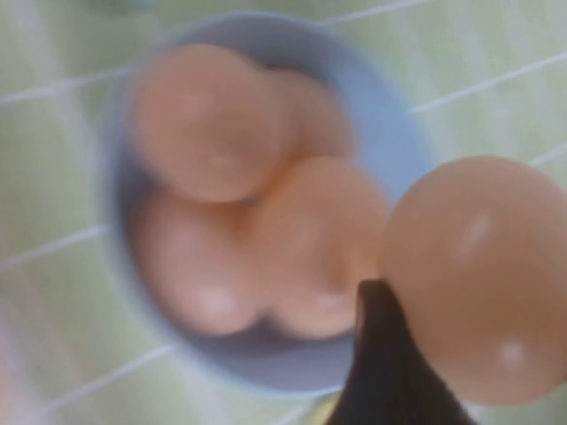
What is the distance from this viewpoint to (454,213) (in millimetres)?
105

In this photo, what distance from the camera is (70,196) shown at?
18.6cm

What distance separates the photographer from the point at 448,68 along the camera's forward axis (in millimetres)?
266

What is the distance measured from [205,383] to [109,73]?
4.73 inches

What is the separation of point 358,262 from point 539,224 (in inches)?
2.17

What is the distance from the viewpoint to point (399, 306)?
0.353ft

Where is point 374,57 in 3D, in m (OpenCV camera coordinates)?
(0.045, -0.074, 0.247)

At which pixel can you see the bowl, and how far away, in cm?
(391,142), 20.5 cm

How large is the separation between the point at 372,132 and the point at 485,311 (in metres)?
0.118

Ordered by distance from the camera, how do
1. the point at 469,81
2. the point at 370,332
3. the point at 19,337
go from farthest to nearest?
the point at 469,81
the point at 19,337
the point at 370,332

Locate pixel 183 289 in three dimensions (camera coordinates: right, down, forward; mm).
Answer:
(-28, 21, 160)

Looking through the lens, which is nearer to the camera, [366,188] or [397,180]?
[366,188]

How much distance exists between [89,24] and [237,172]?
9.1 centimetres

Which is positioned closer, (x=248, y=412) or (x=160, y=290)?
(x=160, y=290)

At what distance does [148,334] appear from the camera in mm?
195

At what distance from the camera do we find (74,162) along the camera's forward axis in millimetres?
187

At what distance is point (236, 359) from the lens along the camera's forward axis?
0.167 m

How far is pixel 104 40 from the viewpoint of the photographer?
0.193 meters
